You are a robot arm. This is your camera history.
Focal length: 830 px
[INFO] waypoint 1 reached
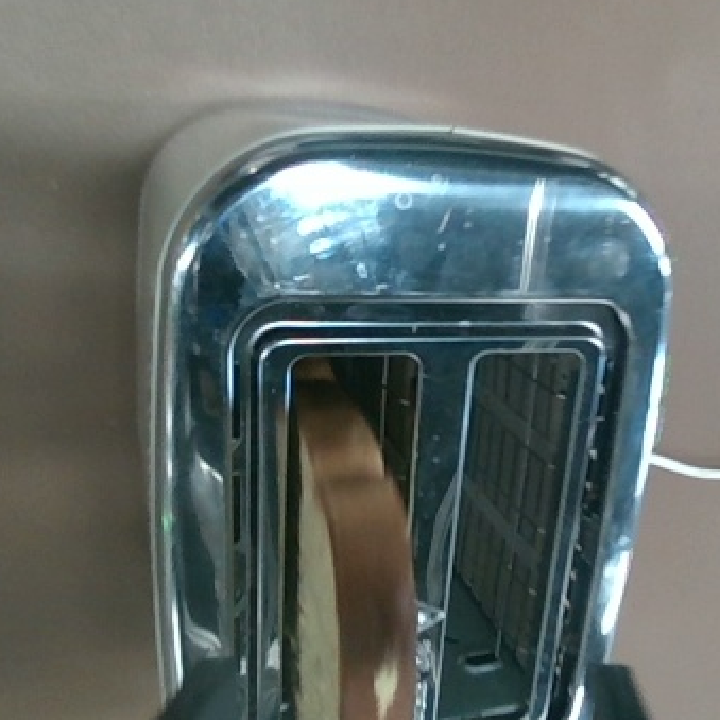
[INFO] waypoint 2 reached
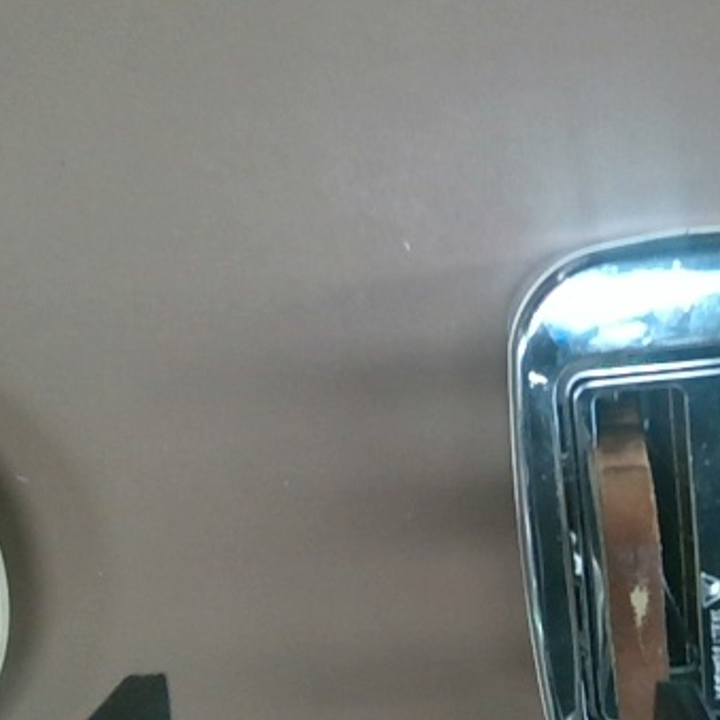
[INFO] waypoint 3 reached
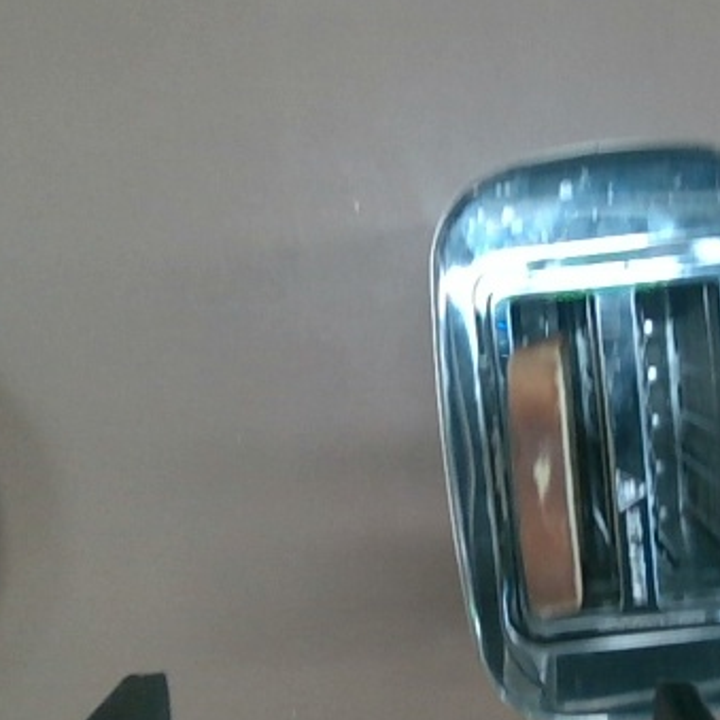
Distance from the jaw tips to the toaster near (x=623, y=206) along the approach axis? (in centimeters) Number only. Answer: 18.8
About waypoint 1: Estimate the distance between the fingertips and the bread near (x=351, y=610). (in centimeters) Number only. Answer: 2.4
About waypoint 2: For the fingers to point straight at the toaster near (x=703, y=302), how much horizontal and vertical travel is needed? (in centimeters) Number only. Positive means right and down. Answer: (10.1, -7.9)
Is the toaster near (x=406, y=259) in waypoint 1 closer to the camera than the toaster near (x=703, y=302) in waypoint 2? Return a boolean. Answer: true
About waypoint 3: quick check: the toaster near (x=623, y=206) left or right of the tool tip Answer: right
